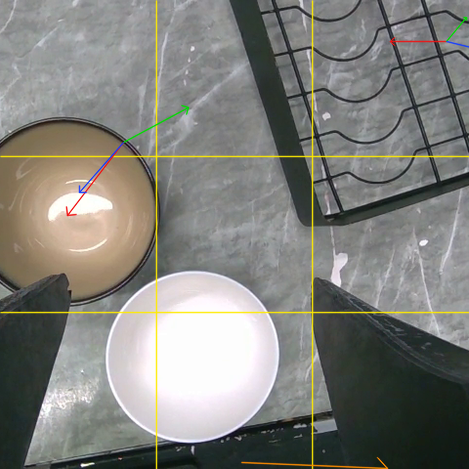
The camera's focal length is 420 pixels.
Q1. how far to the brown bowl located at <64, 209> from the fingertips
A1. 21.1 cm

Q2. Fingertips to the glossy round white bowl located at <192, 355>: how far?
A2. 20.8 cm

